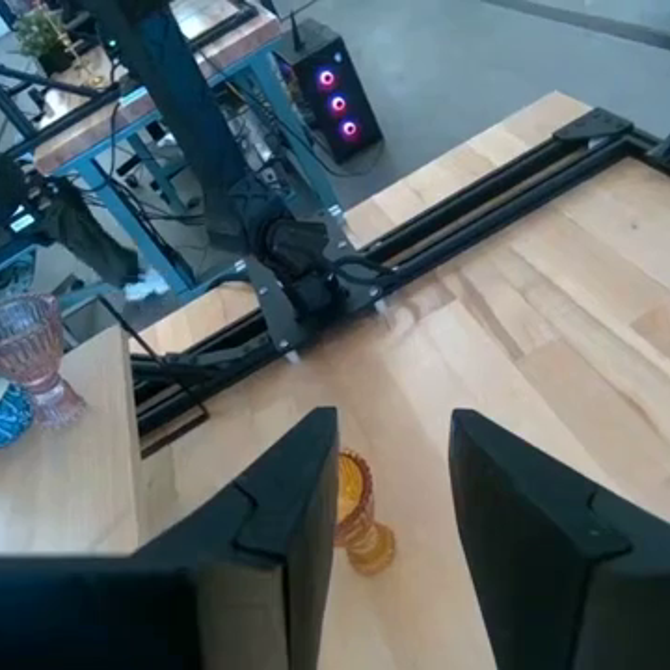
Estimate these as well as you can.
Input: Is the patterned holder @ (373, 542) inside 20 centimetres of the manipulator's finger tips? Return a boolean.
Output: false
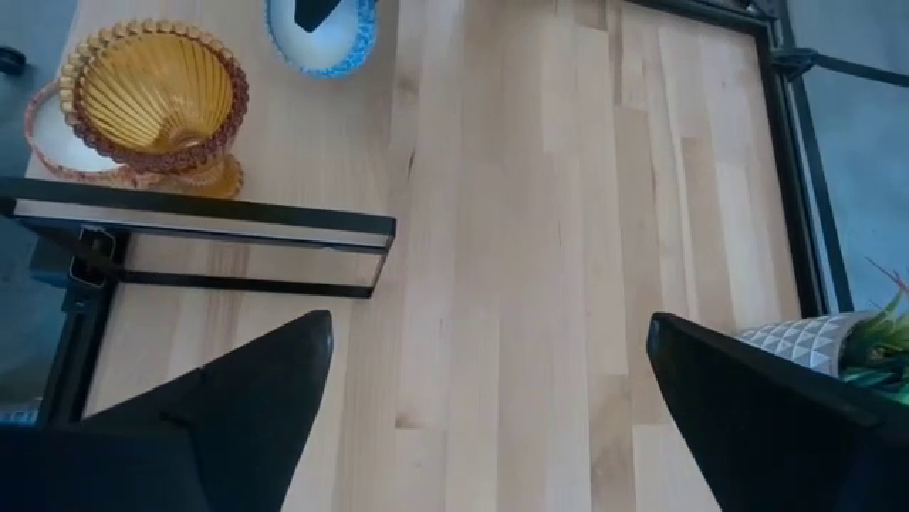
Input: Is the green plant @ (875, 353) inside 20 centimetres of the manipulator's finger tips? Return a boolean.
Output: false
